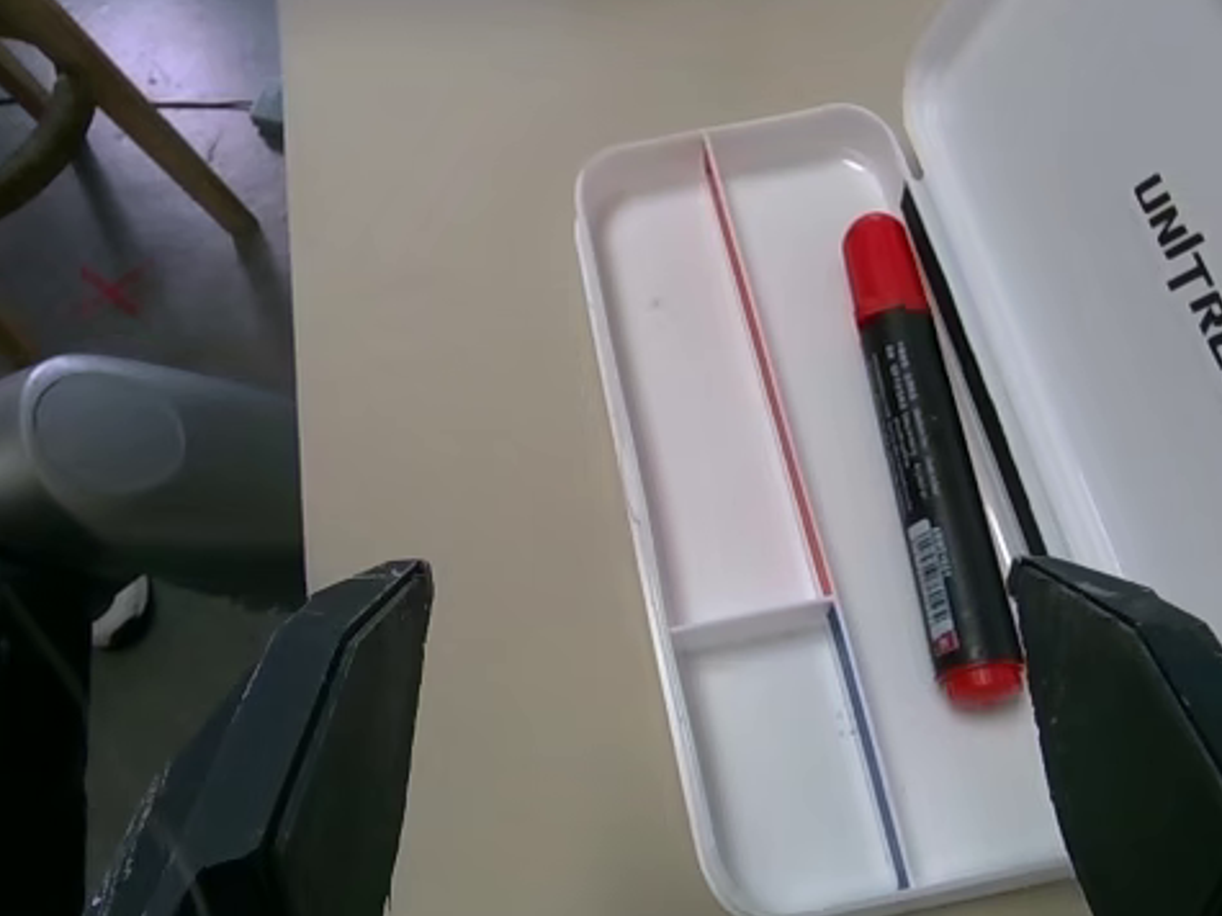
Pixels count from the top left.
what depth is the red-and-black marker pen at
Answer in centimetres. 21.1 centimetres.
From this photo, how wide is the red-and-black marker pen in centimetres? 1.7 centimetres.
